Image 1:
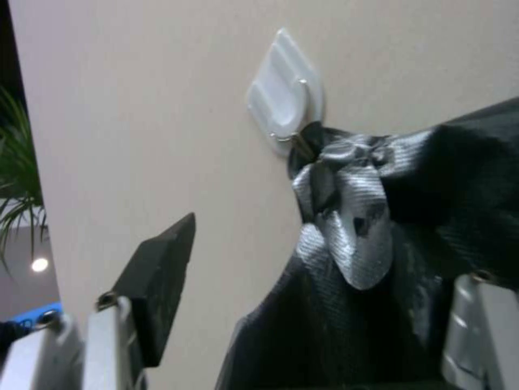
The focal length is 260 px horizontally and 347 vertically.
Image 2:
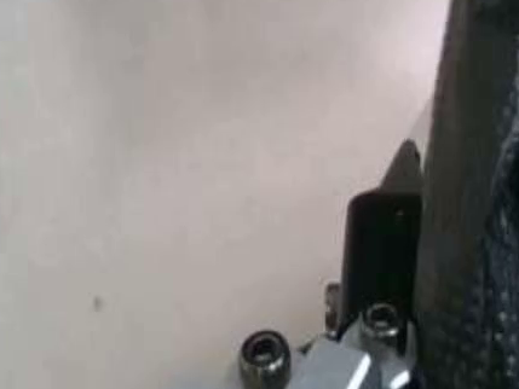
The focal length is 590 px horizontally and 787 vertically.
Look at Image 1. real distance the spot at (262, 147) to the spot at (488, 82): 4.4 in
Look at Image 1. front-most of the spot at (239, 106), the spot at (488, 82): the spot at (488, 82)
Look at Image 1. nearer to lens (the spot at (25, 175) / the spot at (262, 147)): the spot at (262, 147)
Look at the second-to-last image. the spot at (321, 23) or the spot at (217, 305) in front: the spot at (321, 23)
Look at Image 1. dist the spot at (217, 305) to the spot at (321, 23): 6.4 in
